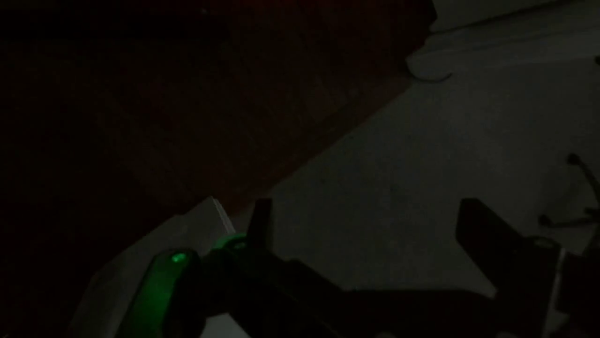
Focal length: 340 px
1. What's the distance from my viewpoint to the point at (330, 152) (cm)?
124.4
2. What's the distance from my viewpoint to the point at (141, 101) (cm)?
100.4
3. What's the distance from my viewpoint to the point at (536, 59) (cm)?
80.9
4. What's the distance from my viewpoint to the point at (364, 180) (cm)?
131.7
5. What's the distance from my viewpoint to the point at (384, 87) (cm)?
125.6
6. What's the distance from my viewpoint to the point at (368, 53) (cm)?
120.6
